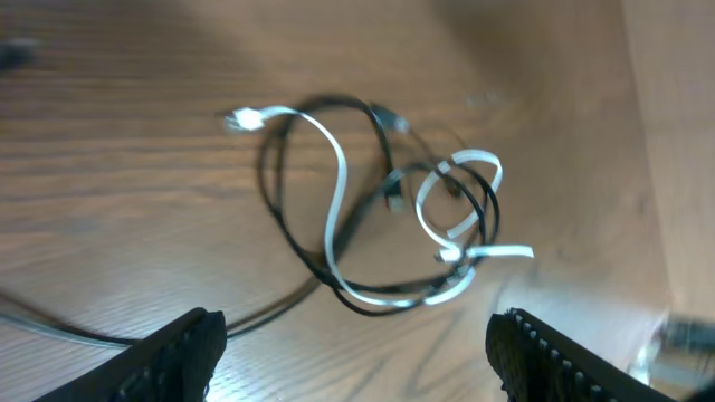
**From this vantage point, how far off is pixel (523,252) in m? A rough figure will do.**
Around 0.47 meters

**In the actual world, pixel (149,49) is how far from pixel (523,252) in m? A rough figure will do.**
Around 0.46 meters

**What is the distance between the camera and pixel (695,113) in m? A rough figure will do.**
Around 0.67 meters

